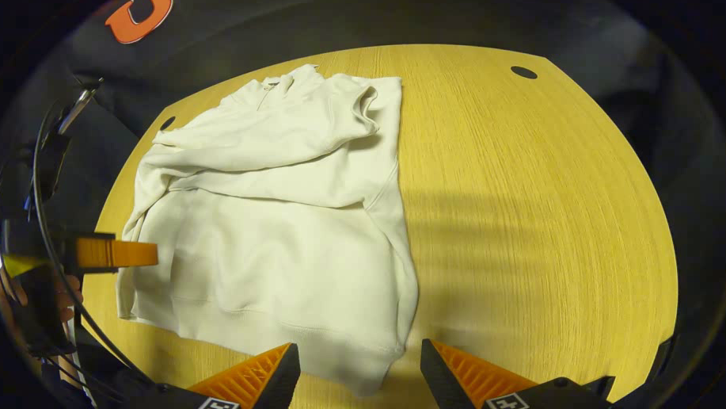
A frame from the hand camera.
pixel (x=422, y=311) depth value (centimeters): 18.9
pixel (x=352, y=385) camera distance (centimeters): 15.5
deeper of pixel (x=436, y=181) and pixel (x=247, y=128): pixel (x=247, y=128)
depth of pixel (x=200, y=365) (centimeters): 18.2
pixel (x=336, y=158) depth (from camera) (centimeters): 27.1
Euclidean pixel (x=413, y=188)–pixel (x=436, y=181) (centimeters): 2.7
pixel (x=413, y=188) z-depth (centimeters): 25.8
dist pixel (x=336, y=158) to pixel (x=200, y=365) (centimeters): 30.7
